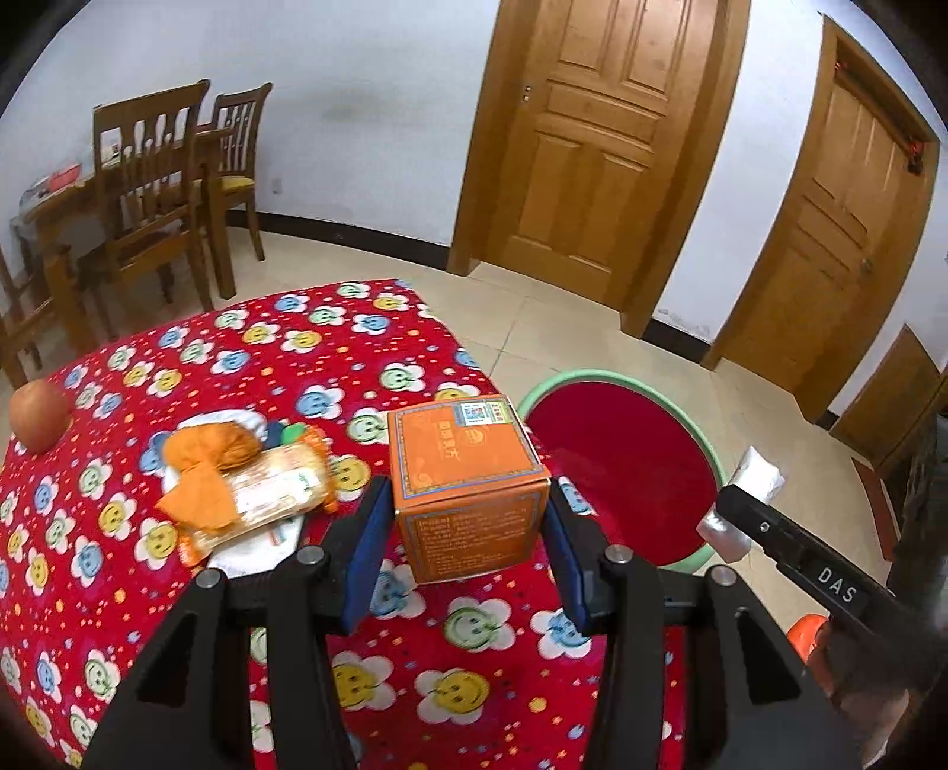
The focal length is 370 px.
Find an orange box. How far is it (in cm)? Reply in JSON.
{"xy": [468, 477], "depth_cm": 9.7}
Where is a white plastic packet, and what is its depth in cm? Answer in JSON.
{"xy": [758, 477], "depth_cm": 16.3}
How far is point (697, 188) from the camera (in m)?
1.074
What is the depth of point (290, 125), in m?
1.371
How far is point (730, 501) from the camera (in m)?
0.148
